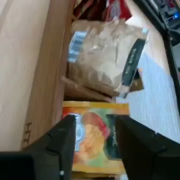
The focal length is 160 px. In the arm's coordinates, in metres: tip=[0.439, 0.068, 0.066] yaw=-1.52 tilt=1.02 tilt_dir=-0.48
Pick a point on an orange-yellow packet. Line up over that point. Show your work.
Orange-yellow packet: pixel (94, 135)
Where the gripper would land: (43, 134)
Gap right in the picture ≈ 0.018 m
Gap up in the picture ≈ -0.006 m
Picture right, in the arm's axes = (cos(yaw), sin(yaw)) = (cos(-1.52), sin(-1.52)) = (0.051, -0.999)
Picture up, in the arm's axes = (-sin(yaw), cos(yaw)) = (0.999, 0.051)
Move = gap right * picture right + gap up * picture up = 0.018 * (0.051, -0.999) + (-0.006) * (0.999, 0.051) = (-0.005, -0.018) m
New position = tip + move = (0.439, 0.068) + (-0.005, -0.018) = (0.434, 0.050) m
Distance to move = sqrt((-0.005)^2 + (-0.018)^2) = 0.019 m
Already lined up (within 0.02 m)? 0.019 < 0.02, so yes
